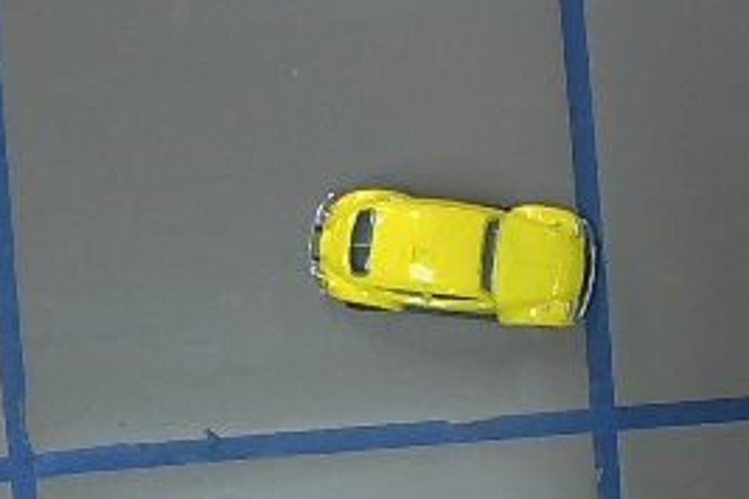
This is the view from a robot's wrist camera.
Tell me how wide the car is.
4.3 centimetres

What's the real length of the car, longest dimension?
11.2 centimetres

